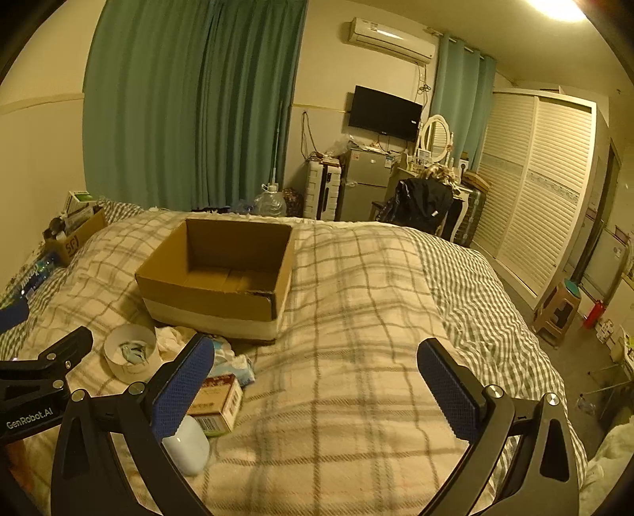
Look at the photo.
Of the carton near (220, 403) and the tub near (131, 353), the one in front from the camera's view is the carton.
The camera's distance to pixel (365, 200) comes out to 7.0 ft.
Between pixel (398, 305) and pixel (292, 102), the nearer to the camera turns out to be pixel (398, 305).
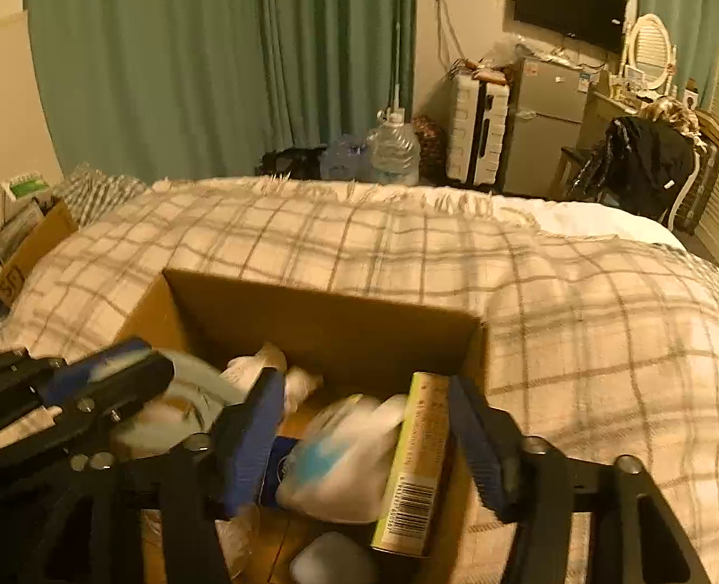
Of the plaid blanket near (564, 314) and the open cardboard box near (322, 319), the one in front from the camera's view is the open cardboard box.
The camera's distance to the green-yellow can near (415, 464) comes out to 0.5 ft.
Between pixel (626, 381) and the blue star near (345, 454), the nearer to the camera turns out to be the blue star near (345, 454).
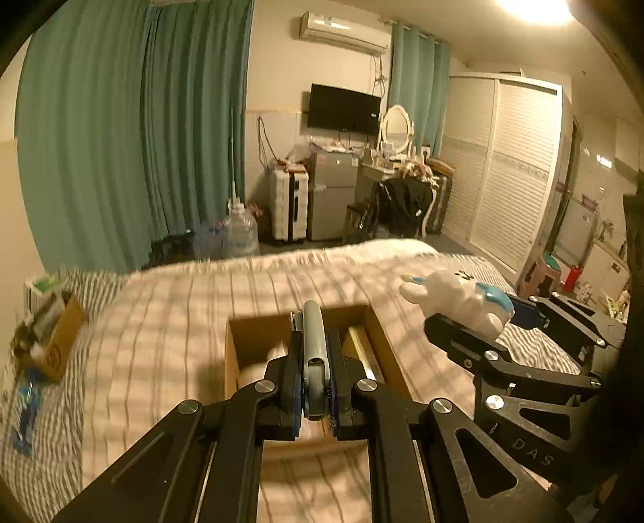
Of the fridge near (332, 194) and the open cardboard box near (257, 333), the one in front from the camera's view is the open cardboard box.
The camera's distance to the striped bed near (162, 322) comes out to 1.3 ft.
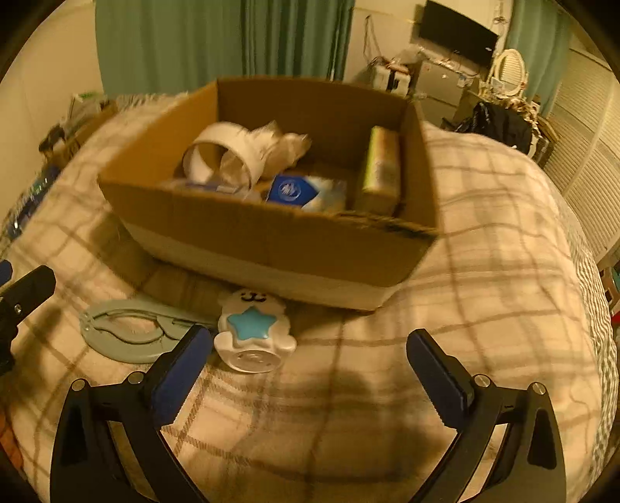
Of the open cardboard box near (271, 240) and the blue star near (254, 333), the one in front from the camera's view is the open cardboard box.
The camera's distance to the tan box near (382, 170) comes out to 0.5 ft.
